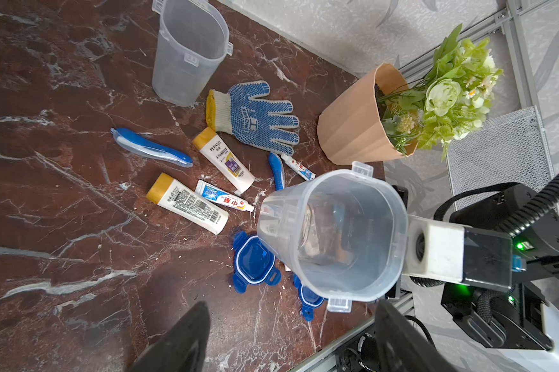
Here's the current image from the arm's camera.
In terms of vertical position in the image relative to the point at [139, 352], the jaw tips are further up.
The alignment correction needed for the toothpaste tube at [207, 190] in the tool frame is 14 cm to the left and 8 cm down.
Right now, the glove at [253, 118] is 40 cm from the gripper tips.
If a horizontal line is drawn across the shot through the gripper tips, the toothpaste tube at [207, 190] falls above it.
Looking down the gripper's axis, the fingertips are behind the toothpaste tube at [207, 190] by 27 cm.
